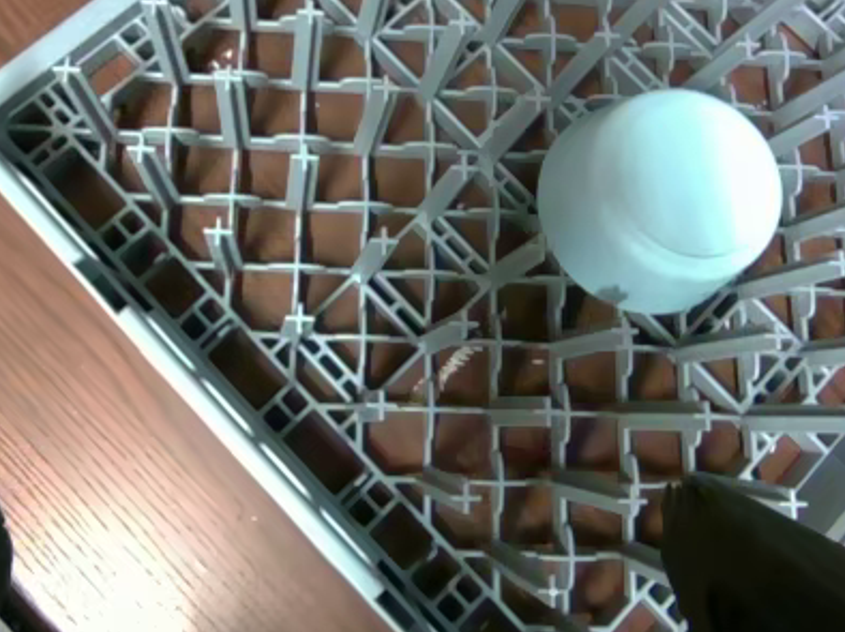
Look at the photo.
Question: The white cup sideways from the fingers: how far?
Answer: 160 millimetres right or so.

Question: The white cup: still ahead of the fingertips after they advance 200 millimetres in the direction they face? Yes or no?
Answer: yes

